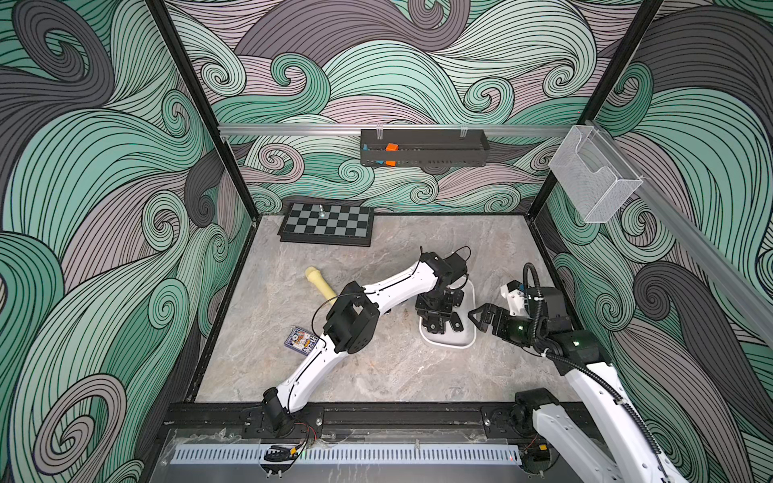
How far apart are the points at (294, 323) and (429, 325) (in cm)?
42.5
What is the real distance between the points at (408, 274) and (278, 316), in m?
0.52
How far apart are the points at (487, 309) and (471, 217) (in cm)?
62.1
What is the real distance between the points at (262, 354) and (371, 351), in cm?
32.2
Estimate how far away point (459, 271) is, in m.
0.78
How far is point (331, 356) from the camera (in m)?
0.60
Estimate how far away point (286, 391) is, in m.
0.64
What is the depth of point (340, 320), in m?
0.60
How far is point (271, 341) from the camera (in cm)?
89.4
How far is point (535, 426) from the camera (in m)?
0.63
